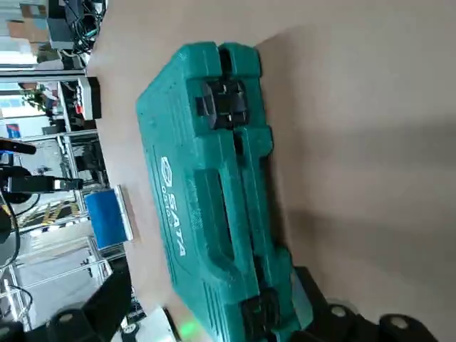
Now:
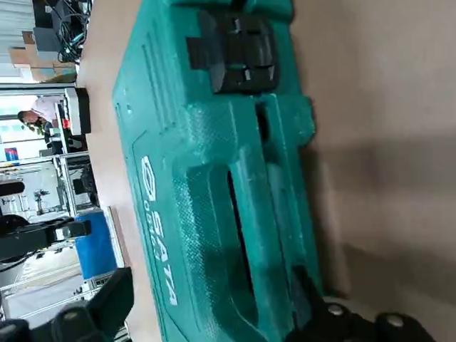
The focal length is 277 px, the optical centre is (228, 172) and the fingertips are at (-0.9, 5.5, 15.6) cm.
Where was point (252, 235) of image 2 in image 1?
[230, 209]
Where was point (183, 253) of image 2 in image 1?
[190, 220]
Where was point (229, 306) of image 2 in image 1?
[217, 251]
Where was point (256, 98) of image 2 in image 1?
[235, 129]
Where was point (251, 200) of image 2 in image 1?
[230, 189]
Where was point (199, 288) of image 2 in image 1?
[200, 242]
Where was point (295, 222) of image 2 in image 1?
[256, 202]
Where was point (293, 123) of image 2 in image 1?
[257, 144]
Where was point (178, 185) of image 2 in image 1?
[188, 178]
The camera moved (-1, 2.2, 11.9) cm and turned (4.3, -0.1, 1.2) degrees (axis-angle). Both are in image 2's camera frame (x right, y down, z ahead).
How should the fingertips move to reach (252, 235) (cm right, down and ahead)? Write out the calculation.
Same point in image 1: (230, 209)
Lens distortion: small
With the camera's turn undone = (230, 209) rotated by (-4.3, 0.1, -1.2) degrees = (232, 230)
Disparity in x = 232 - 252 = -20 px
Pixels from centre = 232 - 228 = 4 px
Depth = (focal length · move right - pixels from centre · move ahead) / disparity = (277 · (-1) - 4 · 11.9) / (-20) = (-277 - 47.6) / (-20) = -324.6 / (-20) = 16.2 cm
Right of the camera = (x - centre x) · depth / focal length = (252 - 228) · 16.2 / 277 = 1.4 cm
Down from the camera = (y - centre y) · depth / focal length = (235 - 172) · 16.2 / 277 = 3.7 cm
From the fingertips = (right, down, depth) - fingertips = (1.4, 3.7, 16.2) - (-0.9, 5.5, 15.6) = (2.3, -1.8, 0.6) cm
Would closing now pinch that exact spot? maybe
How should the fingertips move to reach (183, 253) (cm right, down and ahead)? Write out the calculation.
Same point in image 1: (190, 220)
Lens distortion: small, but there's too little parallax to triangulate reliably
Depth ≈ 19.5 cm
Right of the camera = (x - centre x) · depth / focal length = (183 - 228) · 19.5 / 277 = -3.2 cm
Down from the camera = (y - centre y) · depth / focal length = (253 - 172) · 19.5 / 277 = 5.7 cm
From the fingertips = (right, down, depth) - fingertips = (-3.2, 5.7, 19.5) - (-0.9, 5.5, 15.6) = (-2.3, 0.2, 3.9) cm
Would closing now pinch that exact spot? no
